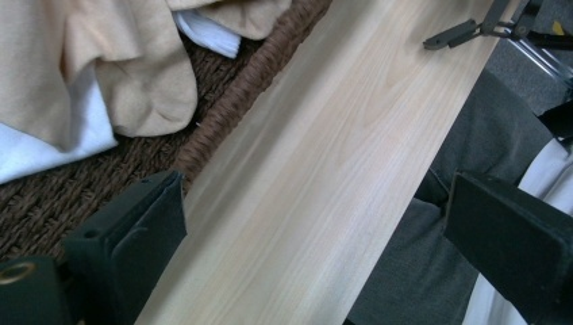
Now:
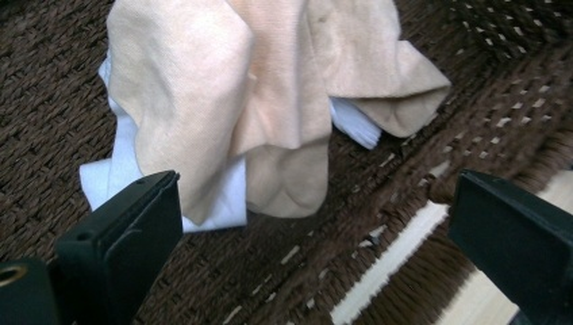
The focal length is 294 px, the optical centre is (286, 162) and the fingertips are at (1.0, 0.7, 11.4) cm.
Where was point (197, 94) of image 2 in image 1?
out of view
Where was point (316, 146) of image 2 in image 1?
[178, 64]
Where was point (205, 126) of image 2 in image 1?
out of view
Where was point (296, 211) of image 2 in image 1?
[169, 127]
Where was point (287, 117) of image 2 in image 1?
[111, 24]
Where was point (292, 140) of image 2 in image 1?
[128, 48]
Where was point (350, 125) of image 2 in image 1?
[208, 37]
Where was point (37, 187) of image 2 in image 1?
out of view
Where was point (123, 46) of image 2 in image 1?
out of view
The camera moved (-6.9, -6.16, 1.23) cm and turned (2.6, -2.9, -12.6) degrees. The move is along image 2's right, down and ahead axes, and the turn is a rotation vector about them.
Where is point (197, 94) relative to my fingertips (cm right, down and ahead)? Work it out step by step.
Same point in image 1: out of view, so can't triangulate
Estimated depth ≈ 11.9 cm
Right of the camera = (x − centre x) × depth / focal length = (197 − 286) × 11.9 / 294 = -3.6 cm
Down from the camera = (y − centre y) × depth / focal length = (94 − 162) × 11.9 / 294 = -2.8 cm
From the fingertips = (right, down, depth) − fingertips = (-3.6, -2.8, 11.9) − (1.0, 0.7, 11.4) = (-4.6, -3.5, 0.5) cm
Is that point where the fingertips would close? no
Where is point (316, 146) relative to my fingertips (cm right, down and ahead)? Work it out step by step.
Same point in image 1: (178, 64)
Lens distortion: small
Without the rotation = (178, 64) rotated by (-2.6, 2.9, 12.6) degrees = (218, 61)
Shift in x = 218 − 316 = -98 px
Pixels from centre = 218 − 286 = -68 px
Depth = (focal length × move right − pixels from centre × move ahead) / shift = (294 × (-6.9) − (-68) × 1.23) / (-98) = (-2028.6 − (-83.64)) / (-98) = -1944.96 / (-98) = 19.8 cm
Right of the camera = (x − centre x) × depth / focal length = (316 − 286) × 19.8 / 294 = 2.0 cm
Down from the camera = (y − centre y) × depth / focal length = (146 − 162) × 19.8 / 294 = -1.1 cm
From the fingertips = (right, down, depth) − fingertips = (2.0, -1.1, 19.8) − (1.0, 0.7, 11.4) = (1.0, -1.8, 8.4) cm
Is that point where the fingertips would close? no
